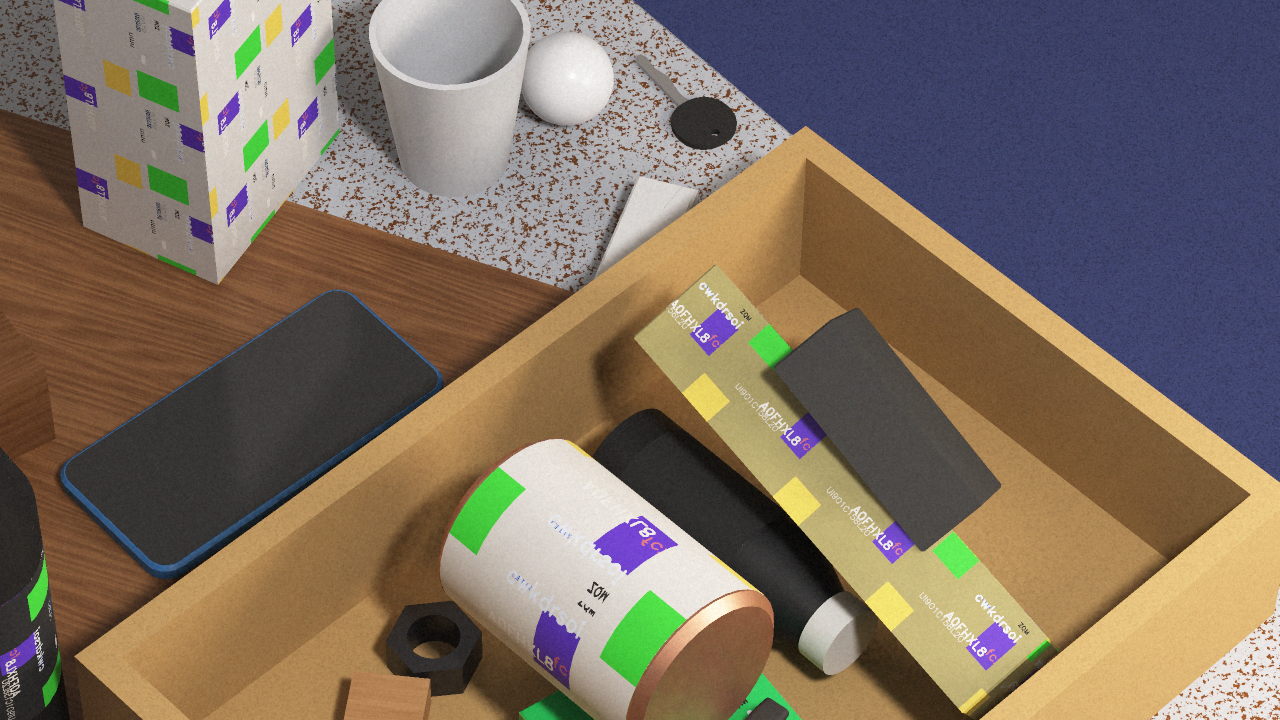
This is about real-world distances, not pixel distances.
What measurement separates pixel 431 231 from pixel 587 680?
312 mm

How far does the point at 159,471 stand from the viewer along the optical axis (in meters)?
1.794

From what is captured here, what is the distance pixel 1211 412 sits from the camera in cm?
275.4

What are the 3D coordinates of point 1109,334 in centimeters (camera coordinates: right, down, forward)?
(28.9, -1.6, 279.2)

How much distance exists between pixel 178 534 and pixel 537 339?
0.162m

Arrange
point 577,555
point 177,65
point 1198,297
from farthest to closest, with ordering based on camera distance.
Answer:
point 1198,297, point 177,65, point 577,555

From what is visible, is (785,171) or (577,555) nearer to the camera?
(577,555)

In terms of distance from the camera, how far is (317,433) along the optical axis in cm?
180.7

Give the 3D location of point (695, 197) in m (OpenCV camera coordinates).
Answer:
(0.023, -0.067, 1.879)

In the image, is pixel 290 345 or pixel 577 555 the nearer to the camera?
pixel 577 555

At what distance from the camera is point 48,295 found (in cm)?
186.2

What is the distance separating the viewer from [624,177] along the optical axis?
1907 millimetres

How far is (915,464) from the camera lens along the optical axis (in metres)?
1.681

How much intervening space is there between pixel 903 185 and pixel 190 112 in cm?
113.5

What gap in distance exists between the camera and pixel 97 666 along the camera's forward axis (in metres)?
1.652

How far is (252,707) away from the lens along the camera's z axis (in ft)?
5.670

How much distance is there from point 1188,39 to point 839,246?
3.823 feet
